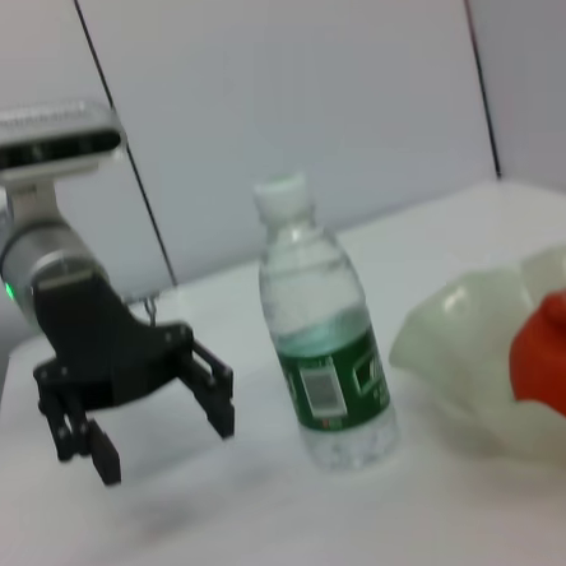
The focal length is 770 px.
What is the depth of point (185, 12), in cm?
81.0
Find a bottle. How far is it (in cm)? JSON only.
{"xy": [326, 339], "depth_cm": 43.1}
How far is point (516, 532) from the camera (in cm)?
37.8
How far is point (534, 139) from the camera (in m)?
0.831
